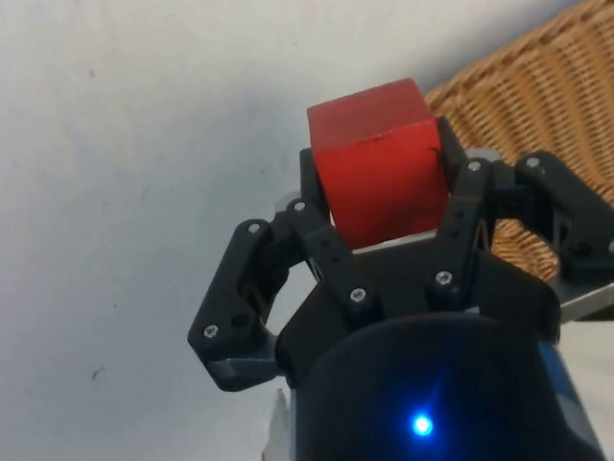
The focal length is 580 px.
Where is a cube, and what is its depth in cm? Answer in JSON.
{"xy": [376, 153], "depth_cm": 19.7}
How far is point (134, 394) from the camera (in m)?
0.498
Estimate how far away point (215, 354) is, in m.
0.150
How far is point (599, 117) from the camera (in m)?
0.411
